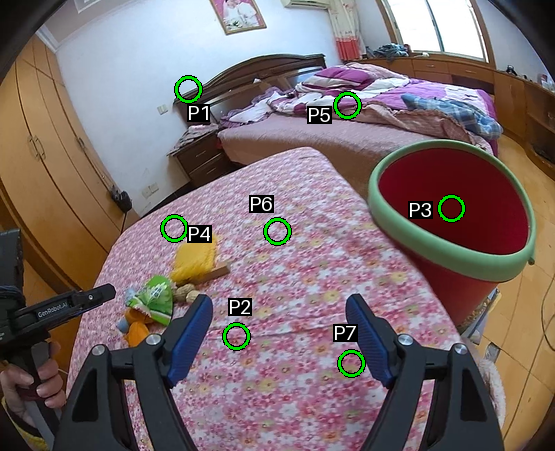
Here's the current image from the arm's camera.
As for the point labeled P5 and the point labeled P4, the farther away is the point labeled P5.
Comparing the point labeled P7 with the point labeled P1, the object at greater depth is the point labeled P1.
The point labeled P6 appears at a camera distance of 26.2 cm.
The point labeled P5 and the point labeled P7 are 103.0 cm apart.
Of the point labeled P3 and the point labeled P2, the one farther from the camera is the point labeled P3.
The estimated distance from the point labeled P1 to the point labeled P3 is 232.2 cm.
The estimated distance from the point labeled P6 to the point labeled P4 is 22.7 cm.
